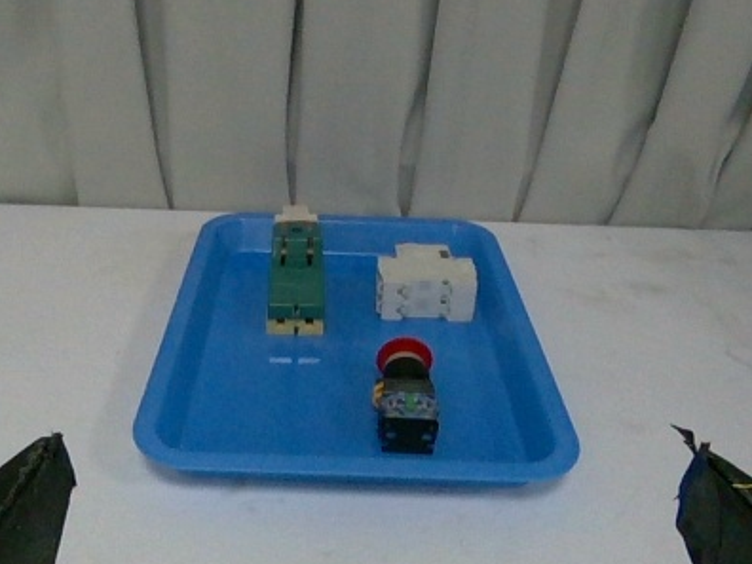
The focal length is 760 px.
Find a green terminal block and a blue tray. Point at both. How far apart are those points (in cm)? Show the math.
Green terminal block: pixel (295, 268), depth ≈ 60.5 cm
Blue tray: pixel (242, 401), depth ≈ 51.0 cm
Difference across the image ≈ 9.8 cm
Depth difference = 60.5 - 51.0 = 9.5 cm
Straight-line distance = sqrt(difference across the image^2 + depth difference^2) = sqrt(9.8^2 + 9.5^2) = 13.6 cm
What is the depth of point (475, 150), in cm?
70.1
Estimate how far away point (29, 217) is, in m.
0.75
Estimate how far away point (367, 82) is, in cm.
66.3
